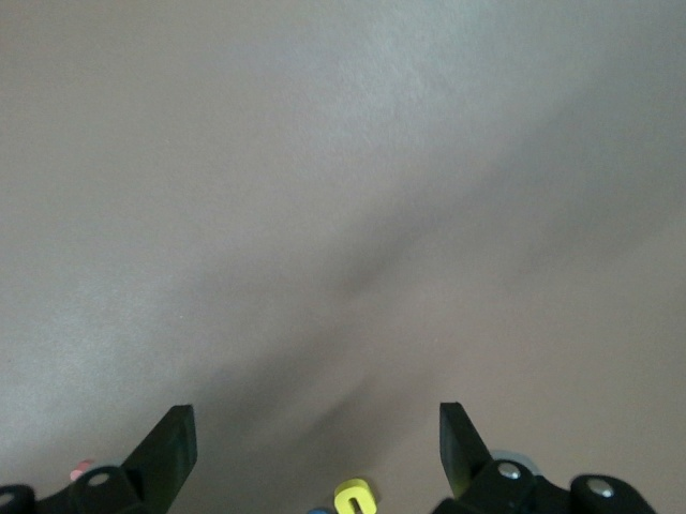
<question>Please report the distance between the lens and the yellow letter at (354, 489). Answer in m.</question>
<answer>0.260m</answer>
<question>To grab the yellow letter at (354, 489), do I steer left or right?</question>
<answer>right</answer>
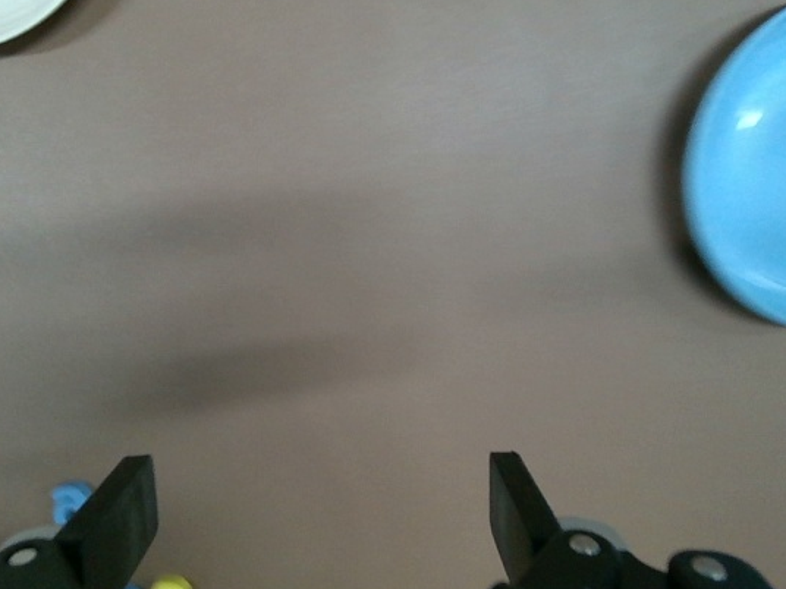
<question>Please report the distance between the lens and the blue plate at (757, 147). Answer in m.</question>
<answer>0.328m</answer>
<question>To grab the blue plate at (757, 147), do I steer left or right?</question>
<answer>right</answer>
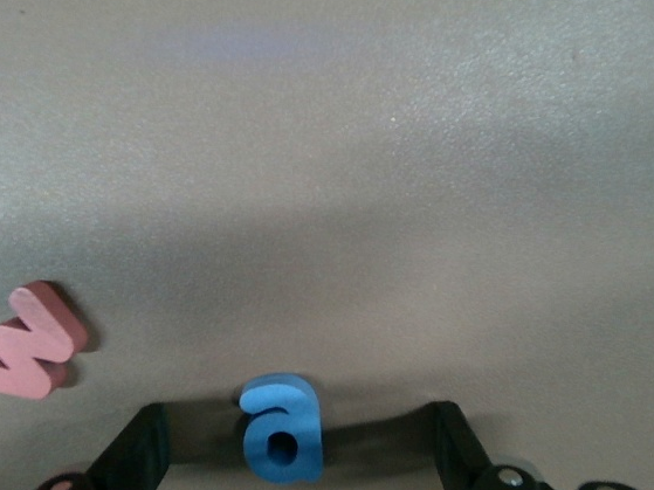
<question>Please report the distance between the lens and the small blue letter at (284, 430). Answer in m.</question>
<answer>0.137m</answer>
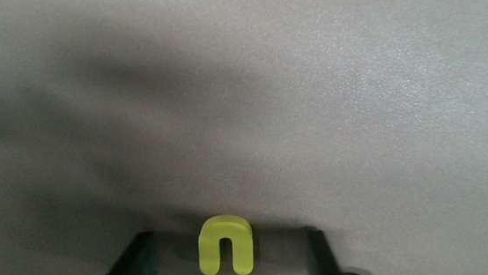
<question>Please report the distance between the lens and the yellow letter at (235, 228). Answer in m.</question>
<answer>0.141m</answer>
